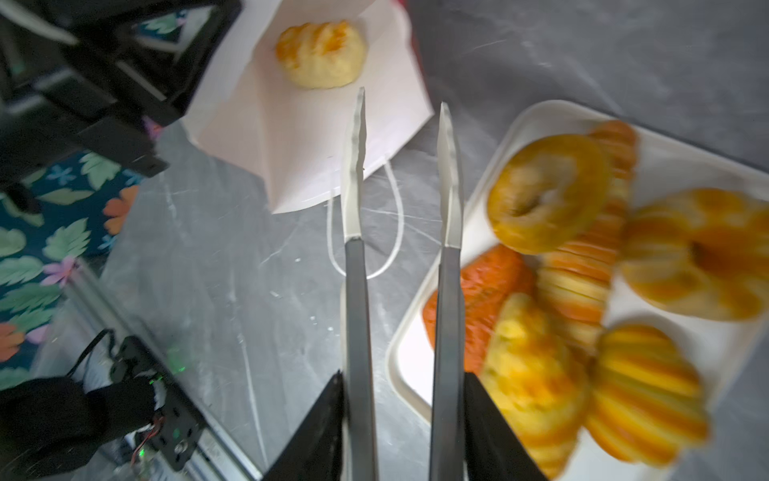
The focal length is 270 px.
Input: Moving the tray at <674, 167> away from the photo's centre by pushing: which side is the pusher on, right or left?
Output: left
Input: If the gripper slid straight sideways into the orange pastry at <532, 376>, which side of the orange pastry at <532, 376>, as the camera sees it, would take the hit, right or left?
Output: left
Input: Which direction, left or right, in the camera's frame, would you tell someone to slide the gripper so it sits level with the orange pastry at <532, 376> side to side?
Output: right
